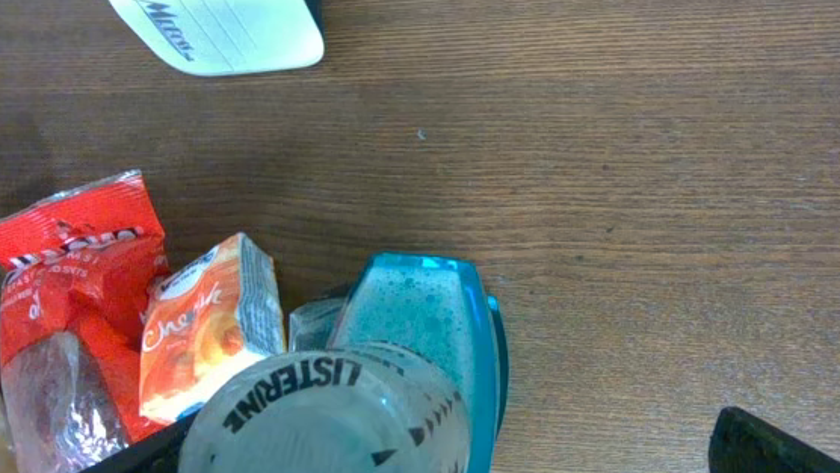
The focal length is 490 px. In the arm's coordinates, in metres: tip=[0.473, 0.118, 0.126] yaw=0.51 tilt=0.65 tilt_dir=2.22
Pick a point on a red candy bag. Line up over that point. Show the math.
Red candy bag: pixel (85, 342)
Where the gripper would land: (470, 432)
Error right in the picture ≈ -0.167 m
Error up in the picture ≈ 0.019 m
Picture right, in the arm's axes = (cos(yaw), sin(yaw)) = (cos(0.51), sin(0.51)) = (0.873, 0.488)
Picture up, in the arm's axes = (-sin(yaw), cos(yaw)) = (-0.488, 0.873)
Move = error right · picture right + error up · picture up = -0.167 · (0.873, 0.488) + 0.019 · (-0.488, 0.873) = (-0.155, -0.065) m
New position = tip + move = (0.473, 0.118) + (-0.155, -0.065) = (0.318, 0.053) m
Length of the move = √((-0.155)² + (-0.065)²) = 0.168 m
Lined up before the move (within 0.02 m)? 0.168 ≥ 0.02, so no
